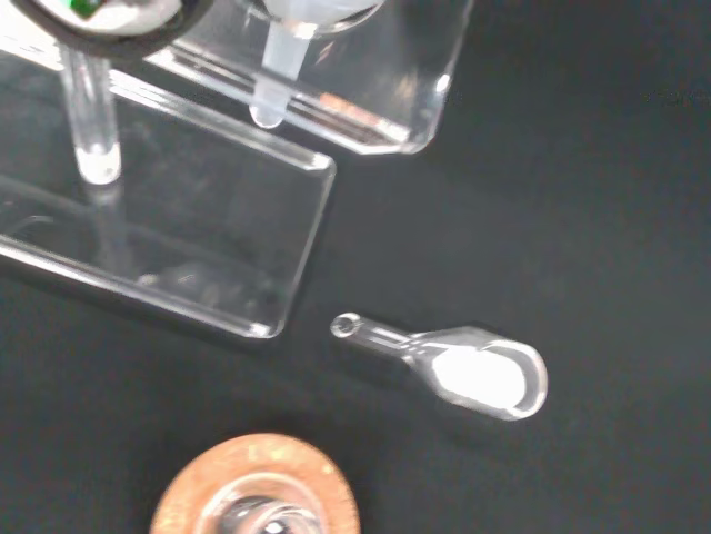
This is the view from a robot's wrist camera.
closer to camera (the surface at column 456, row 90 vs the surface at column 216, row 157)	The surface at column 216, row 157
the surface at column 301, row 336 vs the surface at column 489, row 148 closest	The surface at column 301, row 336
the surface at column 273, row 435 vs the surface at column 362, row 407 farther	The surface at column 362, row 407
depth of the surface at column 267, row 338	0.306m
